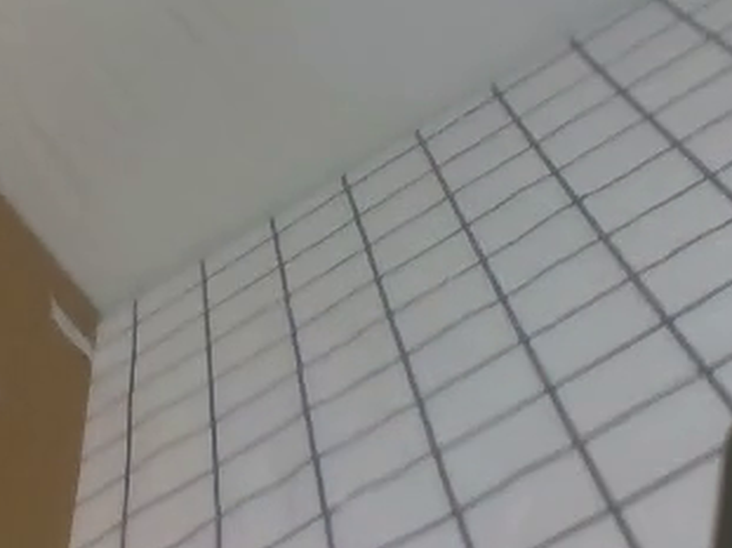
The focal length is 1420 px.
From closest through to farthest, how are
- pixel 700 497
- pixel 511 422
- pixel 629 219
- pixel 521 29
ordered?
1. pixel 700 497
2. pixel 511 422
3. pixel 629 219
4. pixel 521 29

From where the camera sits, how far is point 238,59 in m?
0.766

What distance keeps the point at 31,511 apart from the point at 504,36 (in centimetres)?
35.9

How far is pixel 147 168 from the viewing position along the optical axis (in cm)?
79.2

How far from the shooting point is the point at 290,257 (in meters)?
0.748

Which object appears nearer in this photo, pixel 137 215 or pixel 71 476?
pixel 71 476

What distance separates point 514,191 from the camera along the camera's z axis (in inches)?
26.07

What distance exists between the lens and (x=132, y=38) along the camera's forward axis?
754mm

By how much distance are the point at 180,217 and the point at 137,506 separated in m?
0.234

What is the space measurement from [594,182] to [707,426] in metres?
0.195

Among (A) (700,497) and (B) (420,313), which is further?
(B) (420,313)

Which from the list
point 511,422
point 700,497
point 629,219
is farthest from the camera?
point 629,219

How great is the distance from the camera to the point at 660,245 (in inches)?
21.78

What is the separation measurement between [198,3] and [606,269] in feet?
0.974

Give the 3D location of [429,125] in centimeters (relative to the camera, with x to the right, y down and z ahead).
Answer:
(3.5, -8.2, 78.5)

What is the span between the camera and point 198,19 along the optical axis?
29.62 inches

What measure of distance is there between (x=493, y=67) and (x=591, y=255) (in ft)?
0.759

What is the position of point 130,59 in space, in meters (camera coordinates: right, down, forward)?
(-0.127, -0.116, 0.760)

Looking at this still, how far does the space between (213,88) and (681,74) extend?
25.1 centimetres

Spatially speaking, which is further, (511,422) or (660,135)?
(660,135)

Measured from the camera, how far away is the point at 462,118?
0.770 metres

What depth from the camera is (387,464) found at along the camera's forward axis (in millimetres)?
533

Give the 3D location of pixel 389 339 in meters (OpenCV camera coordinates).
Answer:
(0.010, 0.028, 0.612)
